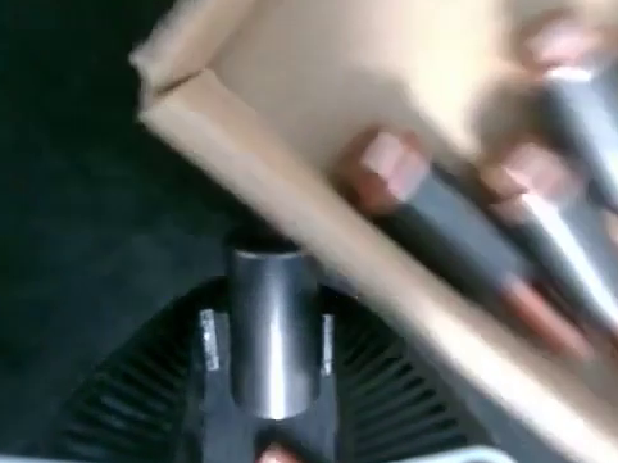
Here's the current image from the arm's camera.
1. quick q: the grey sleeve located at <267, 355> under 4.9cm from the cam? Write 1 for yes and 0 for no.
0
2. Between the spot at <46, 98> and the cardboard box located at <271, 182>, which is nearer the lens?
the cardboard box located at <271, 182>
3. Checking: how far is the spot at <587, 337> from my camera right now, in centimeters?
roughly 16.9cm
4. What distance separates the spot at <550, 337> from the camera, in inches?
roughly 6.3in
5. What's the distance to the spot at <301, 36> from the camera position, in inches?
roughly 5.7in
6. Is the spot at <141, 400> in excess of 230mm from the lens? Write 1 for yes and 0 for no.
0
